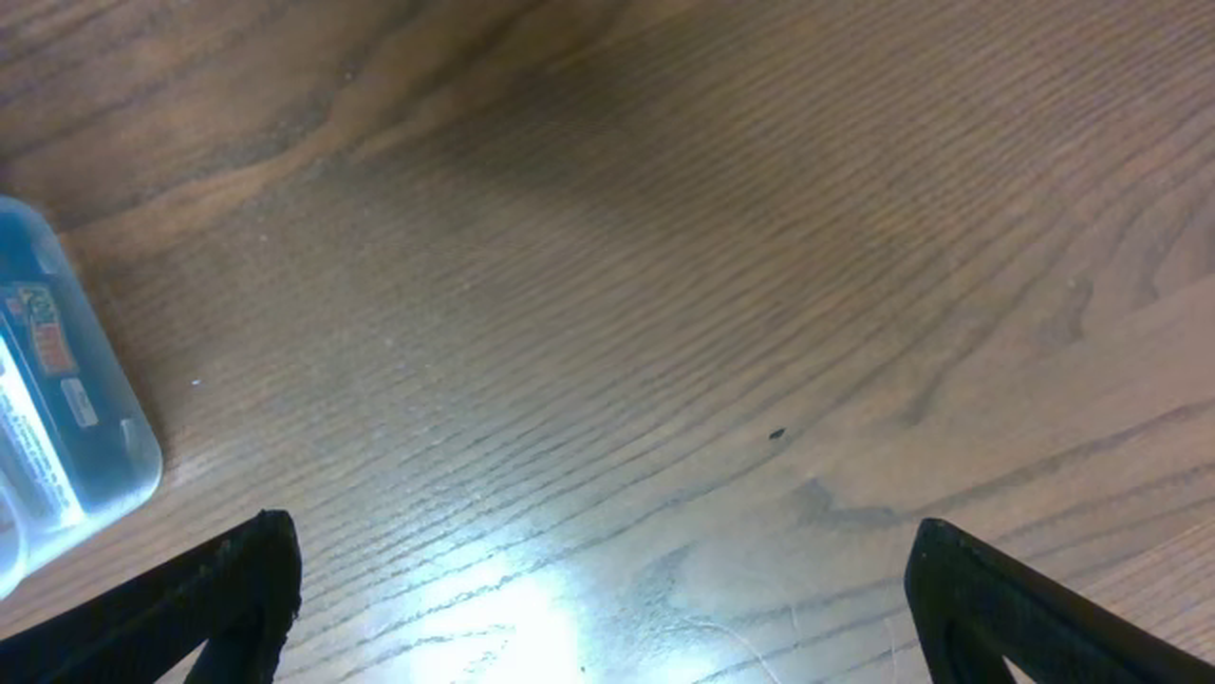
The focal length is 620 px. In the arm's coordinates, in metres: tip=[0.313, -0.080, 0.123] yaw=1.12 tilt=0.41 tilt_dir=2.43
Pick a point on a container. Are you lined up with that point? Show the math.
Container: pixel (78, 439)
Where the gripper would land: (564, 422)
Offset right in the image ≈ -0.149 m
Offset up in the image ≈ 0.001 m
Image right, in the arm's axes = (cos(yaw), sin(yaw)) = (cos(1.12), sin(1.12)) = (0.436, 0.900)
Image up, in the arm's axes = (-sin(yaw), cos(yaw)) = (-0.900, 0.436)
Move = offset right * image right + offset up * image up = -0.149 * (0.436, 0.900) + 0.001 * (-0.900, 0.436) = (-0.066, -0.134) m
New position = tip + move = (0.313, -0.080) + (-0.066, -0.134) = (0.247, -0.214) m
Length of the move = sqrt((-0.066)^2 + (-0.134)^2) = 0.149 m
Lined up (within 0.02 m)? 0.149 >= 0.02, so no
